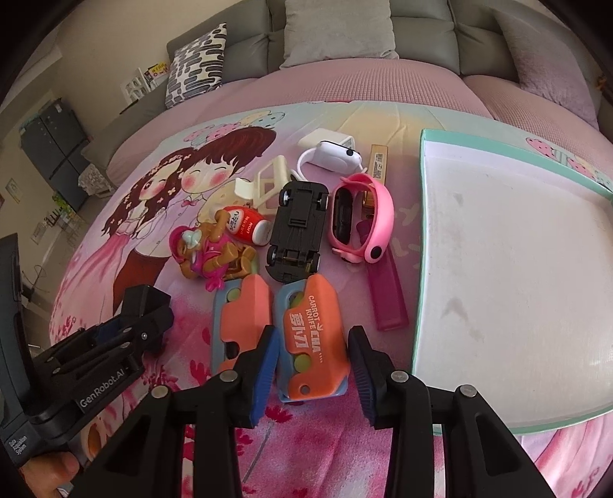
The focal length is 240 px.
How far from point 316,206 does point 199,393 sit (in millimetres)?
134

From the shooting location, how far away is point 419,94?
12.18 inches

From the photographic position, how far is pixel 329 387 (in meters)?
0.10

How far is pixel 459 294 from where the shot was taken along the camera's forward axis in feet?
0.41

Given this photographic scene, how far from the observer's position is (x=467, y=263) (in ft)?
0.43

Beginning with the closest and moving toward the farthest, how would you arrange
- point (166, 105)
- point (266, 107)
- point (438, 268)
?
point (438, 268), point (266, 107), point (166, 105)

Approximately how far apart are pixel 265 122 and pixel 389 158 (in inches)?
8.43

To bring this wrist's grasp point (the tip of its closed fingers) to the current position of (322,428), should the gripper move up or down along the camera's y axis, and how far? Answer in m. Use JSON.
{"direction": "down", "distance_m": 0.049}

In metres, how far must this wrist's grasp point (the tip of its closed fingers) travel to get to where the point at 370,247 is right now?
0.06

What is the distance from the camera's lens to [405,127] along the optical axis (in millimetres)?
227

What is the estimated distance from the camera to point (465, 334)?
0.367ft

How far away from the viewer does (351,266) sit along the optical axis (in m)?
0.16

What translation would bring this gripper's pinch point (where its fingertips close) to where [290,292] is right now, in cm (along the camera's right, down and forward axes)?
(-1.3, -2.4, 0.5)

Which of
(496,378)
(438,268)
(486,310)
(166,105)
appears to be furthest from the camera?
(166,105)

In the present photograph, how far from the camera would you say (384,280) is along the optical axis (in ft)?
0.47

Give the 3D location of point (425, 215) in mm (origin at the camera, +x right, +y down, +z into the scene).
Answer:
(69, -33, 127)

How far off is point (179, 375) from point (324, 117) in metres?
0.34

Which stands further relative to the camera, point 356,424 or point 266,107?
point 266,107

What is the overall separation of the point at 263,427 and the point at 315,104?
16.43 inches

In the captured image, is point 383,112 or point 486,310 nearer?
point 486,310

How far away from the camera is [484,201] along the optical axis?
0.497 ft

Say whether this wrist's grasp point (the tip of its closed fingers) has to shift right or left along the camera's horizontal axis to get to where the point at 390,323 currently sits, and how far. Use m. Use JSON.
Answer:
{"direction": "right", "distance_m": 0.045}

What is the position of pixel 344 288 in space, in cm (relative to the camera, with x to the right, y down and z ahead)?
(2.1, 1.1, 15.0)

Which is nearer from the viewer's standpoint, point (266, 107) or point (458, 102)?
point (458, 102)

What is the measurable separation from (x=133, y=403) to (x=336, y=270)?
201 mm

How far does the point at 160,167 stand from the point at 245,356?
393 mm

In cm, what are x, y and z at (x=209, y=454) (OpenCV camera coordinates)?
(-2.6, 4.8, 4.3)
